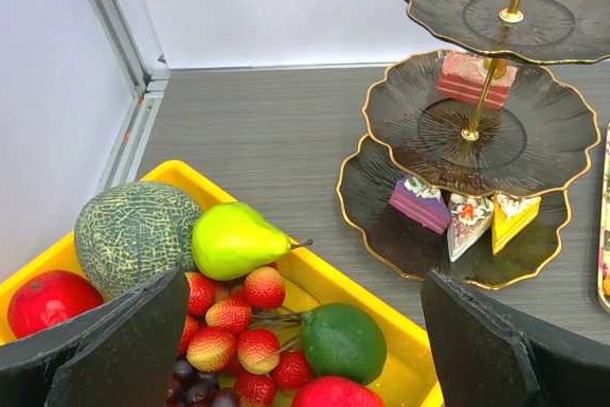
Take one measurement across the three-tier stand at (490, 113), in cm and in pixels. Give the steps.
Real size: about 19.2 cm
Opposite edges: (382, 80), (594, 146)
Size in pixels = sqrt((594 - 382)^2 + (146 - 80)^2) = 222 px
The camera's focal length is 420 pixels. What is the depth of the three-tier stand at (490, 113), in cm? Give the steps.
Depth = focal length * real size / size in pixels = 420 * 19.2 / 222 = 36.3 cm
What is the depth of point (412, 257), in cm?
43.1
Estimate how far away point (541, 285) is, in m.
0.426
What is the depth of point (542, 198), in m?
0.456
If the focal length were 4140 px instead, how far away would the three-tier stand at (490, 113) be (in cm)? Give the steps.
Depth = focal length * real size / size in pixels = 4140 * 19.2 / 222 = 358.1 cm
